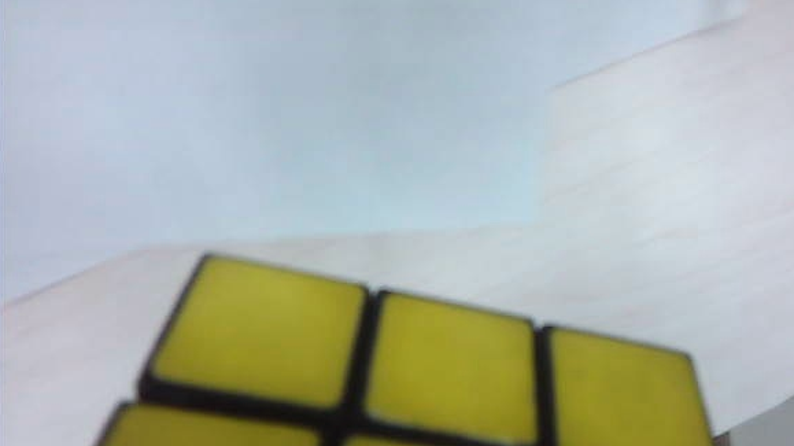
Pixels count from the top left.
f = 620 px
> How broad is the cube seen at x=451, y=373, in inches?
About 0.7 inches across.
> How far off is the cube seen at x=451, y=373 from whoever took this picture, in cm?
Around 6.3 centimeters.
